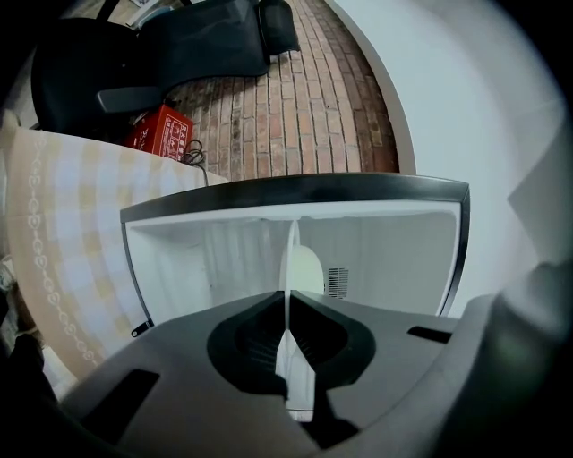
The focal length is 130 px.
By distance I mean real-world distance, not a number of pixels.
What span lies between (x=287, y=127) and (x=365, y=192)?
53.7 centimetres

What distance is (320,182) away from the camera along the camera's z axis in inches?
3.53

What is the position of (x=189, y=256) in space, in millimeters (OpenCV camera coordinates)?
(-212, 64, 258)

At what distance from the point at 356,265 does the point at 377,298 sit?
4.77 inches

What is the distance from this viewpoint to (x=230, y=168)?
51.8 cm

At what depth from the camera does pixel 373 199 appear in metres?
0.086

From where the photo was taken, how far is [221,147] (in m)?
0.509

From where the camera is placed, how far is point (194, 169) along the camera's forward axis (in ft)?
1.099

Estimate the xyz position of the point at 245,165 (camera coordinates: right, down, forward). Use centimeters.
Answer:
(-16.3, -25.5, 50.8)

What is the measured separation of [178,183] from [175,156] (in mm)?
323

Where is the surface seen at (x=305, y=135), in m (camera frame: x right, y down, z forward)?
(0.077, -0.359, 0.464)

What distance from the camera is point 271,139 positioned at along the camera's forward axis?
0.481 meters

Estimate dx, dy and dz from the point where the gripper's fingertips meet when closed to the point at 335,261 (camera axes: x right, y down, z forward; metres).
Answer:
(0.108, 0.027, 0.191)

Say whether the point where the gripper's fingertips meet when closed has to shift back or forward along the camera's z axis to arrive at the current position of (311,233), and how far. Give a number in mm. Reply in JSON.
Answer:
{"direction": "forward", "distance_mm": 193}

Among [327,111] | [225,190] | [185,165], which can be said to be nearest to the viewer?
[225,190]

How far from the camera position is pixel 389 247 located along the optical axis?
0.909ft

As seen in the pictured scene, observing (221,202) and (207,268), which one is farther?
(207,268)

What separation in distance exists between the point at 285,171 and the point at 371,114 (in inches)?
17.98

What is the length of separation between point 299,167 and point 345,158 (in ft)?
0.592

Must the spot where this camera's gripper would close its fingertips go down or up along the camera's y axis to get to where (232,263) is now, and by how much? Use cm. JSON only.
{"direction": "down", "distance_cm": 3.9}

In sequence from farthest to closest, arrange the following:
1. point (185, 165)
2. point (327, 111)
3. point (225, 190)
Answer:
1. point (327, 111)
2. point (185, 165)
3. point (225, 190)

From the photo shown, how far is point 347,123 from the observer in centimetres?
43.6

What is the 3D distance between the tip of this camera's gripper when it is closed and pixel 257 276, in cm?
24.1

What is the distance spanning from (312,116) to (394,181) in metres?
0.554

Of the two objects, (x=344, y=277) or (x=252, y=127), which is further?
(x=252, y=127)

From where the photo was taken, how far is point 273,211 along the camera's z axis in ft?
0.330

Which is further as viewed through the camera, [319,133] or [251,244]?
[319,133]
